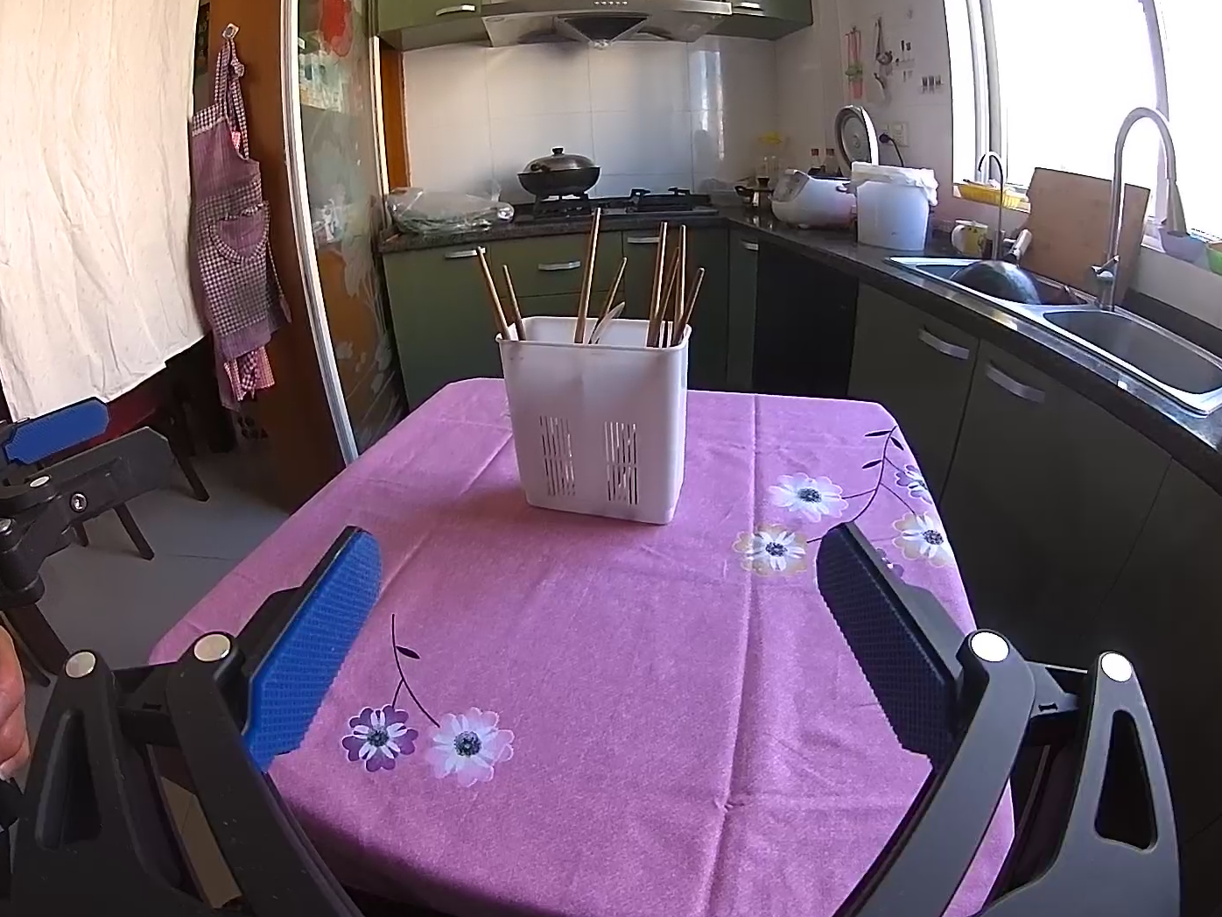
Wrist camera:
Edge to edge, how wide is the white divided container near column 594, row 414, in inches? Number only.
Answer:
5.4
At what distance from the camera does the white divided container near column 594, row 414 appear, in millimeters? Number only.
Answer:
407
